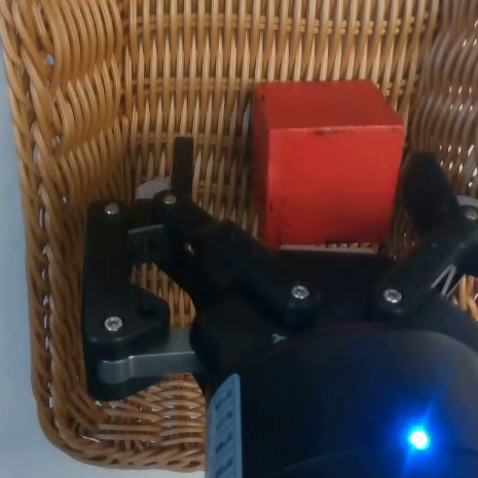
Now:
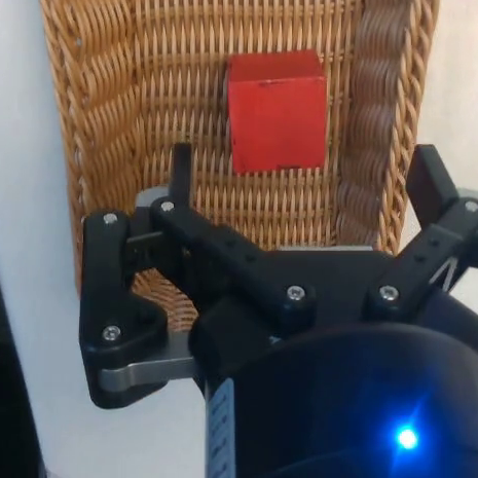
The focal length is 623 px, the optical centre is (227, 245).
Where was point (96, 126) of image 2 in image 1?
[70, 177]
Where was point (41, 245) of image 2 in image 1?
out of view
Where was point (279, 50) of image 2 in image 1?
[322, 79]
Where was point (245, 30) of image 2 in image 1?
[278, 50]
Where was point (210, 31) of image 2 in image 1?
[231, 49]
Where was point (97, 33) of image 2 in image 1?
[77, 46]
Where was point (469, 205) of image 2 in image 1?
moved
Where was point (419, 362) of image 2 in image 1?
on the gripper
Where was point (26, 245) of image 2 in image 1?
out of view
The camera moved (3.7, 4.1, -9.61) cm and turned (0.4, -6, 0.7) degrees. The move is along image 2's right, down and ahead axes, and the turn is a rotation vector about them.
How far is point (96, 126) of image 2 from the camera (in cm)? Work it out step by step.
Match in image 1: (70, 177)
Lens distortion: small
Corrected for the turn = (70, 177) rotated by (-0.4, 6, -0.7) degrees = (137, 184)
Shift in y = 184 - 126 = 58 px
Pixels from centre = 184 - 245 = -61 px
Depth = (focal length × move down - pixels from centre × move ahead) / shift = (623 × 4.1 - (-61) × (-9.61)) / 58 = (2554.3 - 586.21) / 58 = 1968.09 / 58 = 33.9 cm
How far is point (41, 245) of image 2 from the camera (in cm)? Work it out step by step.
Match in image 1: out of view, so can't triangulate
Estimated depth ≈ 44.3 cm
